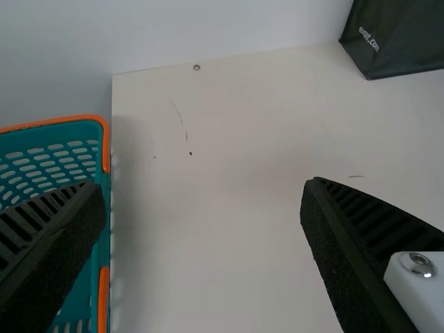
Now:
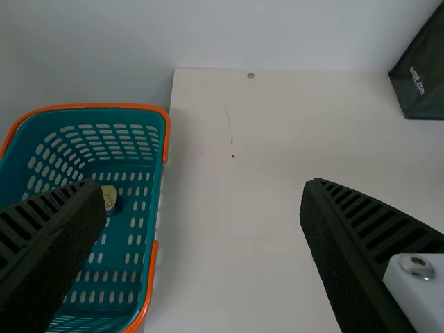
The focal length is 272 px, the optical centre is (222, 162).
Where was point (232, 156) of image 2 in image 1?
[191, 154]
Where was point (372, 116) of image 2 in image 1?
[333, 84]
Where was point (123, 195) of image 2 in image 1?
hidden
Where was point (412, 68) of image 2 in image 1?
[361, 28]
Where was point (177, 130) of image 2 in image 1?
[123, 138]
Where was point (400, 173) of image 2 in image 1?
[376, 136]
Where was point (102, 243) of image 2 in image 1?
hidden
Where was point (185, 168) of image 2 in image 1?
[137, 178]
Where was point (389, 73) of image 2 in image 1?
[340, 40]
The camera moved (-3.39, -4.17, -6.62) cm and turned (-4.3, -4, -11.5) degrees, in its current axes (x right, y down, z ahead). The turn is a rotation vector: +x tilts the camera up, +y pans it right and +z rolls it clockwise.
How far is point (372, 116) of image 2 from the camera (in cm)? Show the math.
Same point in image 1: (333, 84)
Lens distortion: small
Without the rotation = (333, 84) rotated by (4.3, 4, 11.5) degrees = (375, 86)
Parallax in y = 86 - 116 = -30 px
Pixels from centre = 86 - 162 = -76 px
Depth = (focal length * move down - pixels from centre * move ahead) / parallax = (272 * (-4.17) - (-76) * (-6.62)) / (-30) = (-1134.24 - 503.12) / (-30) = -1637.36 / (-30) = 54.6 cm
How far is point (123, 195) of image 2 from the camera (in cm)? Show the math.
Same point in image 1: hidden, so can't triangulate
Depth by eye ≈ 61.0 cm
